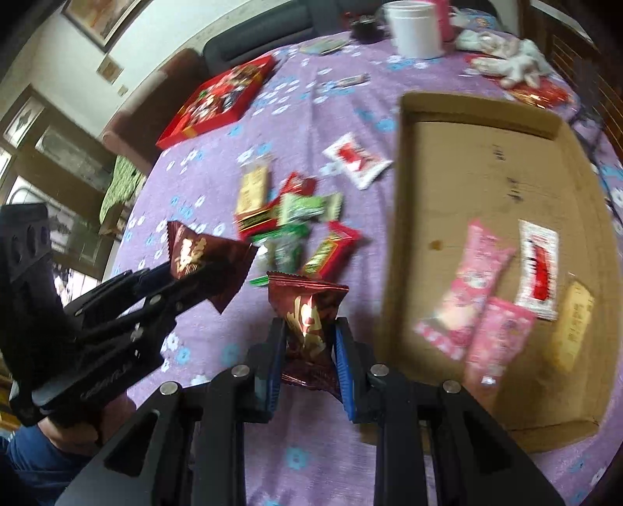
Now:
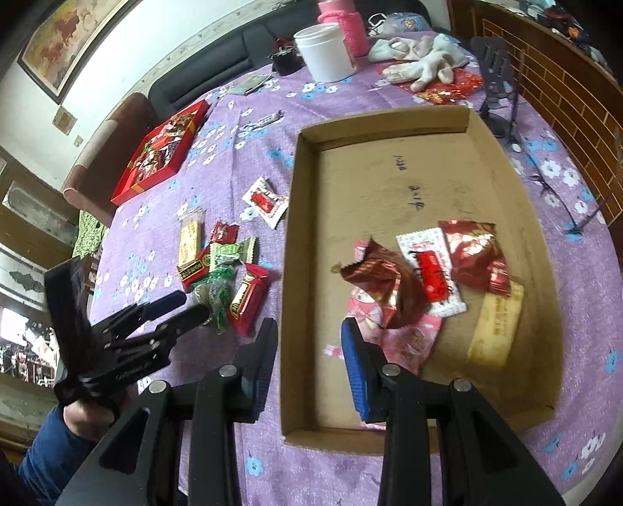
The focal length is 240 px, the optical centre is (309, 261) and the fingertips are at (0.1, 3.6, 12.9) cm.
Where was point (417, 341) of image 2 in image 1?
[514, 334]
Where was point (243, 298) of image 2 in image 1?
[325, 260]
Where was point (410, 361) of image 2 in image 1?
[506, 353]
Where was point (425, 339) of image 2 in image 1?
[519, 334]
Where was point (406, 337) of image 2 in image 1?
[505, 328]
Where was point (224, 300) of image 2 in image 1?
[296, 259]
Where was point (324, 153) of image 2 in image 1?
[419, 124]
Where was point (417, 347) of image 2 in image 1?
[513, 341]
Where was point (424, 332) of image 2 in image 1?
[520, 326]
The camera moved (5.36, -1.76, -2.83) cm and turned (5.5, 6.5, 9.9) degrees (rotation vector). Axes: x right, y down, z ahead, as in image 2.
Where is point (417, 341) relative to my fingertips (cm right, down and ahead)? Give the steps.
In image 1: (514, 334)
Lens distortion: too large to triangulate
Estimated depth ≈ 14.8 cm
Right of the camera ≈ 7.4 cm
Down from the camera ≈ 5.5 cm
From the fingertips = (right, down, depth) - fingertips = (7.4, 5.5, 14.8) - (0.1, 3.6, 12.9) = (7.3, 1.9, 1.9) cm
Between the fingers? no
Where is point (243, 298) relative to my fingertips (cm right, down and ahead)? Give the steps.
In image 1: (325, 260)
Lens distortion: small
With the camera's turn undone = (325, 260) rotated by (-5.5, -6.5, -9.9) degrees = (299, 283)
Shift in x = 299 - 243 = 56 px
Pixels from centre = 299 - 309 = -10 px
Depth = (focal length × move right - pixels from centre × move ahead) / shift = (240 × 5.36 - (-10) × (-2.83)) / 56 = (1286.4 - 28.3) / 56 = 1258.1 / 56 = 22.5 cm
Right of the camera ≈ -6.5 cm
Down from the camera ≈ 3.6 cm
From the fingertips = (right, down, depth) - fingertips = (-6.5, 3.6, 22.5) - (0.1, 3.6, 12.9) = (-6.6, 0.0, 9.6) cm
Between the fingers? no
